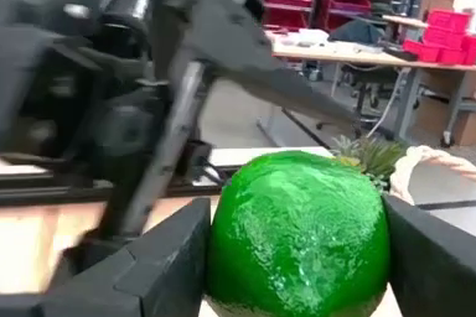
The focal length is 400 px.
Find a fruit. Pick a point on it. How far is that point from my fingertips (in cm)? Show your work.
Where the fingertips would meet: at (291, 211), depth ≈ 10.9 cm
Fruit: at (299, 235), depth ≈ 8.4 cm
Ahead = object depth - fingertip depth = 8.4 - 10.9 = -2.5 cm
Right of the fingertips ≈ -0.1 cm
Down from the fingertips ≈ 0.1 cm
Straight-line distance = sqrt(ahead^2 + right^2 + down^2) = sqrt((-2.5)^2 + (-0.1)^2 + 0.1^2) = 2.5 cm
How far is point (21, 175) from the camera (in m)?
0.621
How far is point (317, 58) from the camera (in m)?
2.488
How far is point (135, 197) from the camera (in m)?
0.183
